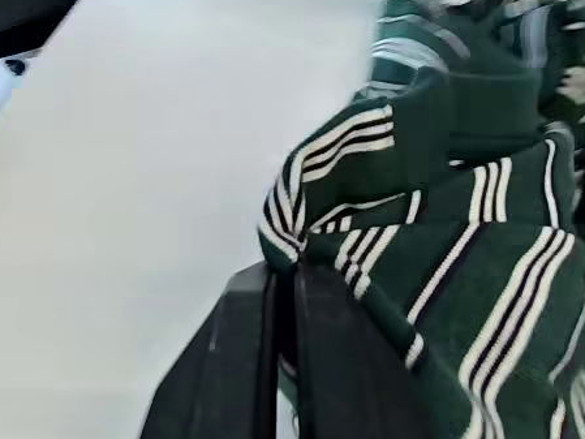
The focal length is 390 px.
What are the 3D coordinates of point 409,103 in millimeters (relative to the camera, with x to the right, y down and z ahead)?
(34, -34, 114)

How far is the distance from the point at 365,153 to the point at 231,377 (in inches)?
2.76

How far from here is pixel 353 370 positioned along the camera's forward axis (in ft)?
0.199

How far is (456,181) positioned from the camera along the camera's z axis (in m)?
0.119

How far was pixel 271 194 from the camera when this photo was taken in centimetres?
9.8

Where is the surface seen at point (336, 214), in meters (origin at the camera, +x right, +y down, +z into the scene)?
(0.012, -0.001, 0.107)

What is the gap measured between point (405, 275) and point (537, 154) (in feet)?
0.220

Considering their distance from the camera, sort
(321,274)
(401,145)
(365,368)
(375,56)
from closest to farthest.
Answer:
(365,368), (321,274), (401,145), (375,56)

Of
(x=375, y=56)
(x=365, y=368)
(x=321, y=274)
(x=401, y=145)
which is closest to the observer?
(x=365, y=368)

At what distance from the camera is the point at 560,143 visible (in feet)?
0.426

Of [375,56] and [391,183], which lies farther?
[375,56]

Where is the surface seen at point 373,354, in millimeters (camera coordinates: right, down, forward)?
(13, 22, 63)

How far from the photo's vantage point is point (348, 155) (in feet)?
0.347

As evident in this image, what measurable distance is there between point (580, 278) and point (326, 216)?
0.074 meters

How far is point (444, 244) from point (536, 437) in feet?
0.167

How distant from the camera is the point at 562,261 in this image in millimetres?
109

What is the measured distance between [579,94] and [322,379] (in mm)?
165

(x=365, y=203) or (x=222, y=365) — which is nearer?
(x=222, y=365)

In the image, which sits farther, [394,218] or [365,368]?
[394,218]

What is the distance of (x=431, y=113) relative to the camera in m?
0.119

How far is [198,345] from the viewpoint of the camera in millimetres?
64

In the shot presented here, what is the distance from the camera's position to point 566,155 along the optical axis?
128 mm

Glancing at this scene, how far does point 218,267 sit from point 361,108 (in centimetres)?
8.9
